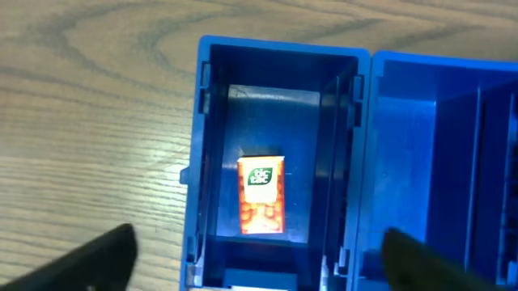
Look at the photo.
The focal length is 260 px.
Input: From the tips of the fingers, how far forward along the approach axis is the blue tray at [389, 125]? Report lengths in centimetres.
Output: 14.9
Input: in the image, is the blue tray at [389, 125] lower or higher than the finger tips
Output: higher
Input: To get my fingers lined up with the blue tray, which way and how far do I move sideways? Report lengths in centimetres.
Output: right: 10.9
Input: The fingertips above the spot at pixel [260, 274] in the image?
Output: yes
